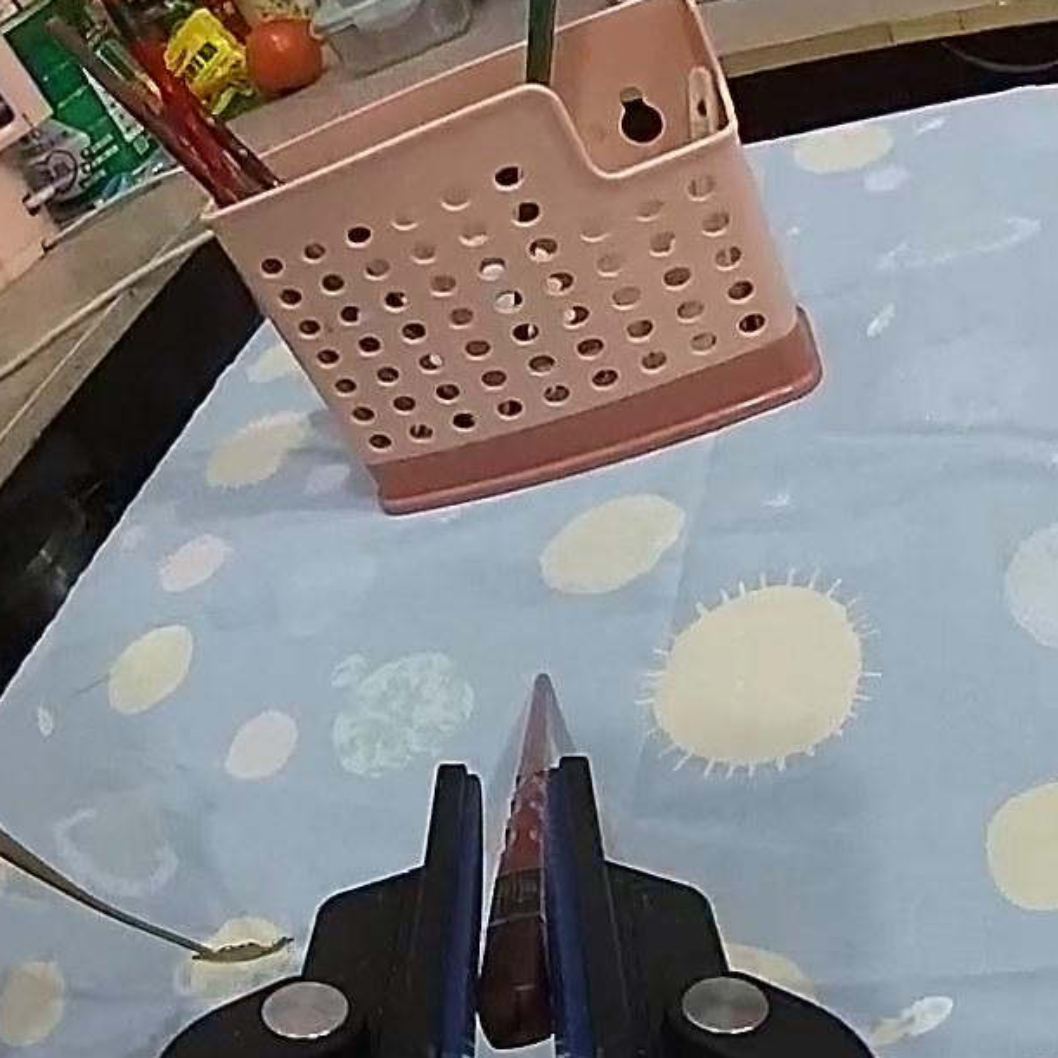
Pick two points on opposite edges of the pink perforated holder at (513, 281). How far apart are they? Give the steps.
Physical size ≈ 15.8 cm
Opposite edges: (438, 77), (588, 466)
Apparent size = √((588 - 438)² + (466 - 77)²) = 417 px
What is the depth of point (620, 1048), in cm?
7.5
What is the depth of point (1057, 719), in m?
0.244
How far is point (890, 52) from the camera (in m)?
0.562
